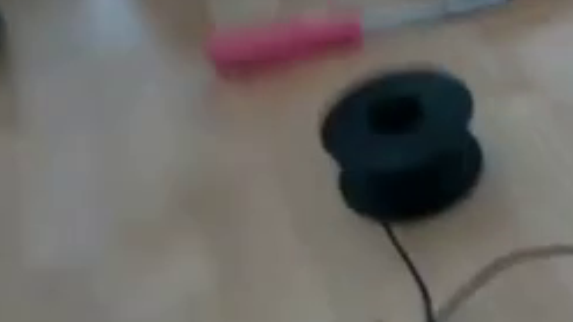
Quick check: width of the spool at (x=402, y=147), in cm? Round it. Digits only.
6

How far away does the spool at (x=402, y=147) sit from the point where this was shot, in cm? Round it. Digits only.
30

